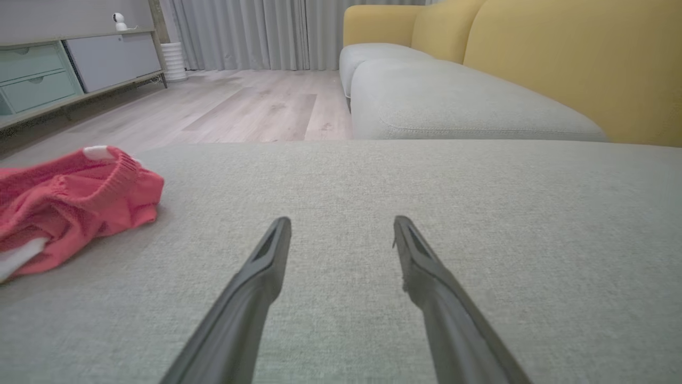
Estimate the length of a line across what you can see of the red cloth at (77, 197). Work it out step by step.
Physical size ≈ 7.1 cm
Endpoints: (67, 155), (88, 242)
Size in pixels = √((88 − 67)² + (242 − 155)²) = 89 px
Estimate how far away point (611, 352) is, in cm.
13.5
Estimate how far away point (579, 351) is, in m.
0.136
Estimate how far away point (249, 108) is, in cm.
187.1
